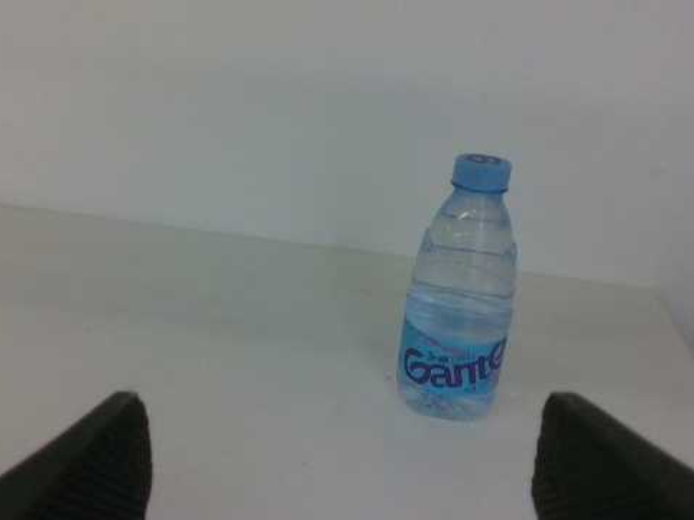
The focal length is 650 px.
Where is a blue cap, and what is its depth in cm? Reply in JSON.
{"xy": [482, 171], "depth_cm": 35.1}
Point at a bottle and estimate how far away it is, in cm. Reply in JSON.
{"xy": [463, 282], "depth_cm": 37.6}
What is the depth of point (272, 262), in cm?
62.7
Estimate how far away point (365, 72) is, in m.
0.594
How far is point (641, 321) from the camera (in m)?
0.569
